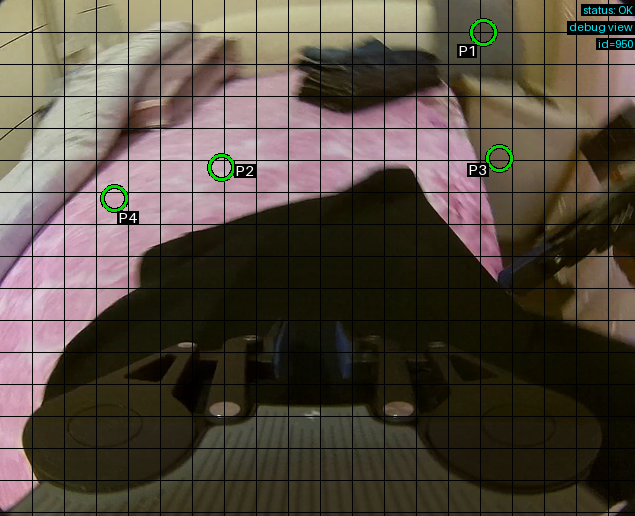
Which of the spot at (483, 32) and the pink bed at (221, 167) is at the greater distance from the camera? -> spot at (483, 32)
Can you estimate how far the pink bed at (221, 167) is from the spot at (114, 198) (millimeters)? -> 221
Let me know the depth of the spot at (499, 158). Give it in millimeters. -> 727
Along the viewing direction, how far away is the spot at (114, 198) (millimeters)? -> 456
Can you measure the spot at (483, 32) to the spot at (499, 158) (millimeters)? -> 400
